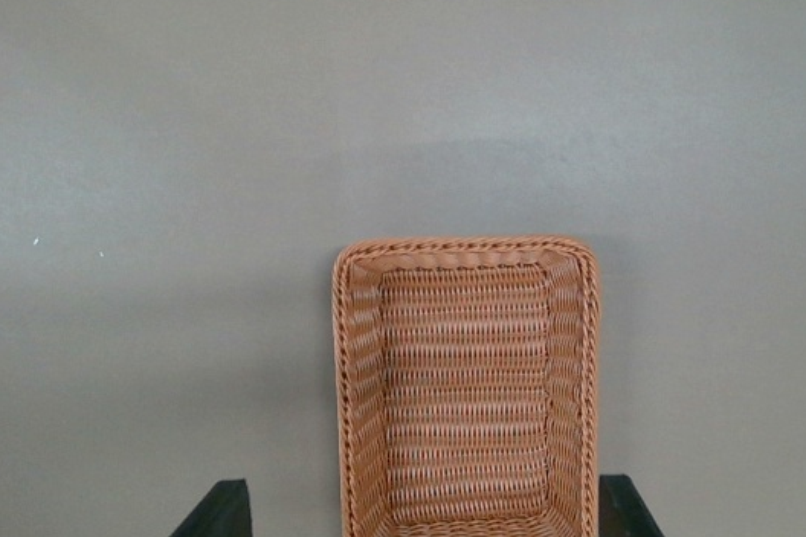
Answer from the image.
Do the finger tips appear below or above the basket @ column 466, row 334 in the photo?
In the photo, the finger tips are below the basket @ column 466, row 334.
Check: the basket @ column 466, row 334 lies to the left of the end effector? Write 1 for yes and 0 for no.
0
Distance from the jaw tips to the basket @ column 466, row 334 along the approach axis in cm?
Ignoring sideways offset, the basket @ column 466, row 334 is ahead of the fingertips along the gripper's pointing direction by 43.3 cm.
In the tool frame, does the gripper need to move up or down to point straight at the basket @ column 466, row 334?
To aim directly at the basket @ column 466, row 334, the end effector must shift, in its own frame, down.
